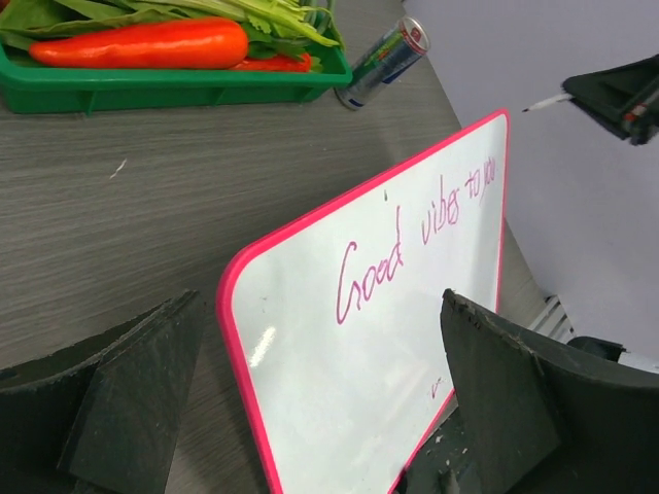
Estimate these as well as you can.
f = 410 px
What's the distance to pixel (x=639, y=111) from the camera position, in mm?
395 millimeters.

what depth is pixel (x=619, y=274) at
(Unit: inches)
28.6 inches.

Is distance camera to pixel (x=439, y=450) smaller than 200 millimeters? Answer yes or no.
No.

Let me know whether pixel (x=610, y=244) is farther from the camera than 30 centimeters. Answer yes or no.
Yes.

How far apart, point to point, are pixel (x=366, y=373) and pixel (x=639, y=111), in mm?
374 millimeters.

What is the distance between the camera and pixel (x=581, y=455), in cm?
6.8 centimeters.

